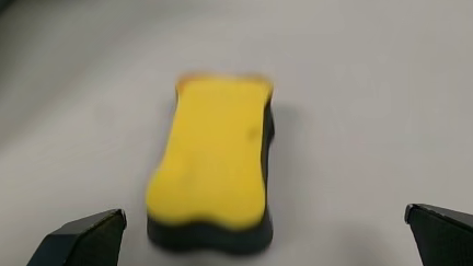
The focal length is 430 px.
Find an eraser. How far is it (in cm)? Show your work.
Position in the image: (208, 165)
Edge pixels: (159, 164), (267, 164)
Size in pixels = 267 - 159 = 108 px
Real size ≈ 3.4 cm
Depth = focal length × real size / size in pixels = 430 × 3.4 / 108 = 13.5 cm
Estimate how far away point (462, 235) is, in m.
0.081
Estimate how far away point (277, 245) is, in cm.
13.3
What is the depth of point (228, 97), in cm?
15.0
